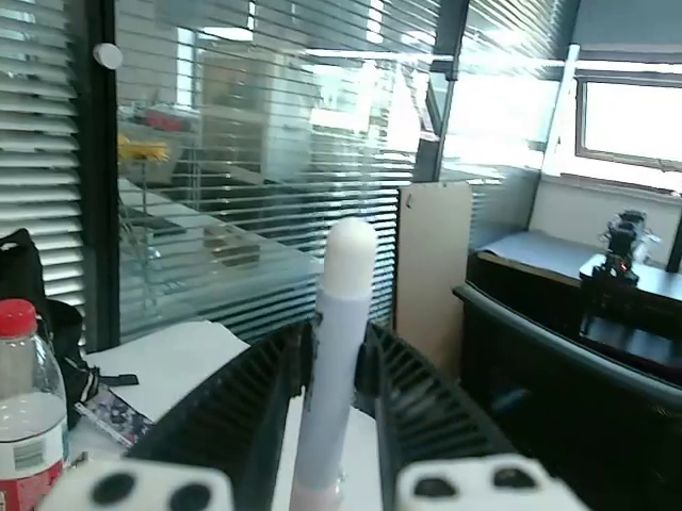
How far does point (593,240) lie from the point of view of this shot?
76.4 in.
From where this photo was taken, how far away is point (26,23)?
22.9 in.
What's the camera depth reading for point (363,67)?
42.4 in.
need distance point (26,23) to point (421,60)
35.2 in.
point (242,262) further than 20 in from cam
Yes.
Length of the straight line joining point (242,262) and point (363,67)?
20.2 in.
